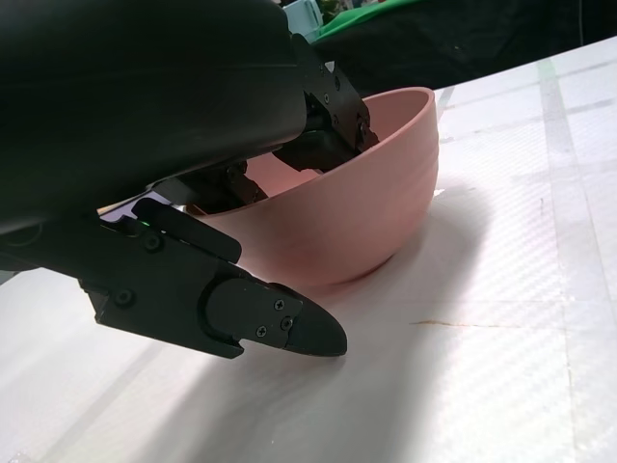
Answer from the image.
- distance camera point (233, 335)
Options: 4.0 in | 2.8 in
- 4.0 in
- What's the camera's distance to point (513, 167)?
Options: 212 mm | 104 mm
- 212 mm
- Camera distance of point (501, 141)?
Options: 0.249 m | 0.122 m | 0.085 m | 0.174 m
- 0.249 m
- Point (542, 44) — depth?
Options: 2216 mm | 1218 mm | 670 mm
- 670 mm
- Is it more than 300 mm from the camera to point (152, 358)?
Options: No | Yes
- No
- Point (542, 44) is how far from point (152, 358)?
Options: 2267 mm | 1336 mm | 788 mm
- 788 mm
